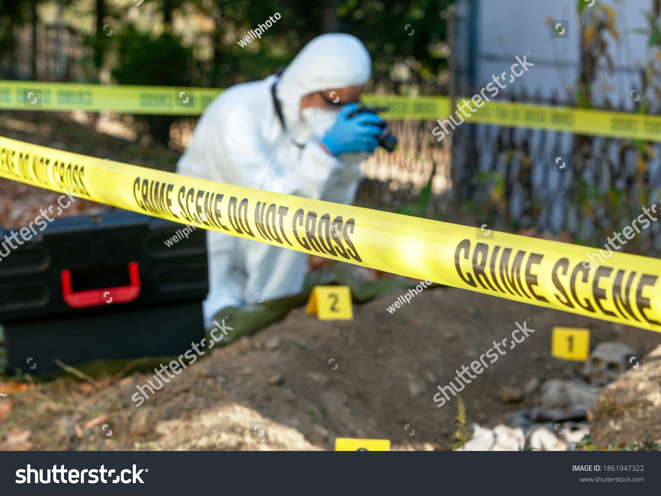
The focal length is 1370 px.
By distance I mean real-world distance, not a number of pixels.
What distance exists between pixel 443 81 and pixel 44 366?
9715mm

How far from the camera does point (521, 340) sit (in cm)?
713

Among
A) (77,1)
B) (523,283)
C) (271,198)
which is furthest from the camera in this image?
(77,1)

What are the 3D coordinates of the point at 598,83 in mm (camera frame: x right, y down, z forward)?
(2170, -1336, 11127)

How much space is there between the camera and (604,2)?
37.0ft

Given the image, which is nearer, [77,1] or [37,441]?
[37,441]

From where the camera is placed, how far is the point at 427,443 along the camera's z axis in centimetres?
550

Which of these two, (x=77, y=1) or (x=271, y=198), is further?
(x=77, y=1)

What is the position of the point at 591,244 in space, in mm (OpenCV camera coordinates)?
(1958, -24, 10283)

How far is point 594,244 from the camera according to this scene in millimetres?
10252

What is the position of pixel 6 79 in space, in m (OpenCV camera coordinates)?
(-4.68, -2.43, 19.84)

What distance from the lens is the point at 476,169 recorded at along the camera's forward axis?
13.3 meters

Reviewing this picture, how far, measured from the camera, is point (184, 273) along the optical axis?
658 centimetres

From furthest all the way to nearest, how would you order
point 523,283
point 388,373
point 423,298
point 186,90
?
point 186,90
point 423,298
point 388,373
point 523,283

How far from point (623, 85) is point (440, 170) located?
4080 millimetres

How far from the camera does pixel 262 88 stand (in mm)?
7629

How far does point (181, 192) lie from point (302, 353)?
2242mm

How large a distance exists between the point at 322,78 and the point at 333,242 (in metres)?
3.48

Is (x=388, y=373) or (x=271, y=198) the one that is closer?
(x=271, y=198)

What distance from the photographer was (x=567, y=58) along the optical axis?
12.4 meters

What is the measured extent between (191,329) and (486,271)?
3956mm

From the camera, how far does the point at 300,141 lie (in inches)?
297

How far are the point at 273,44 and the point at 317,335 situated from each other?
10313mm
